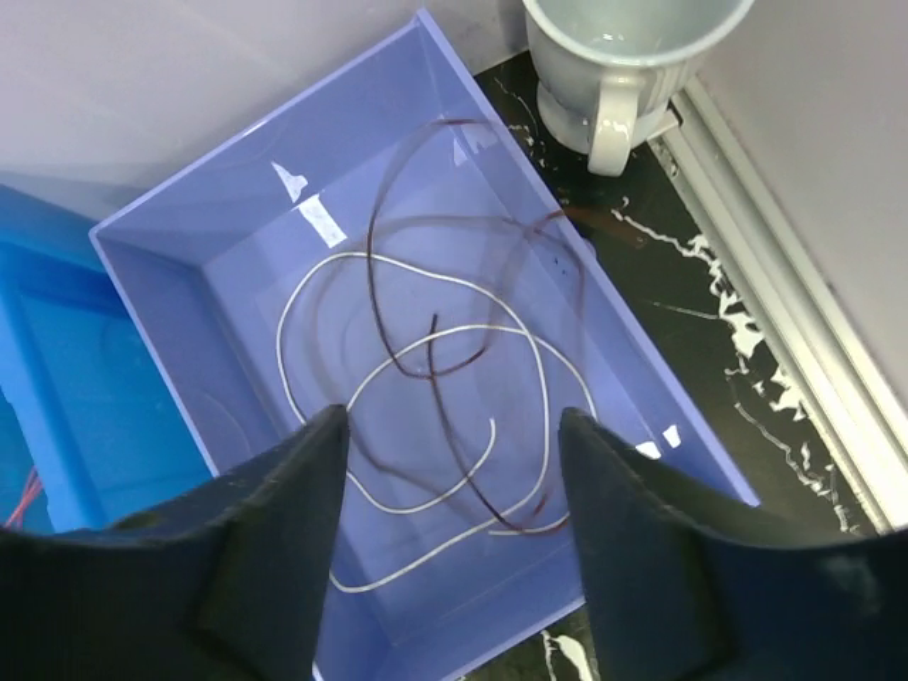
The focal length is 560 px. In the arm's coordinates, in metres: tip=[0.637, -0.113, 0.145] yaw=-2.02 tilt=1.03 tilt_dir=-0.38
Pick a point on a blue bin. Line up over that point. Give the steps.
Blue bin: at (90, 414)
Going straight down, the gripper lands at: (487, 426)
Error right in the picture ≈ -0.136 m
Error up in the picture ≈ 0.003 m
Picture right, in the arm's axes = (cos(yaw), sin(yaw)) = (cos(-2.02), sin(-2.02)) = (-0.434, -0.901)
Picture up, in the arm's axes = (-sin(yaw), cos(yaw)) = (0.901, -0.434)
Move = error right · picture right + error up · picture up = -0.136 · (-0.434, -0.901) + 0.003 · (0.901, -0.434) = (0.062, 0.121) m
Goal = tip + move = (0.637, -0.113) + (0.062, 0.121) = (0.699, 0.008) m
Distance to move = √(0.062² + 0.121²) = 0.136 m
Lined up before moving (within 0.02 m)? 0.136 ≥ 0.02, so no
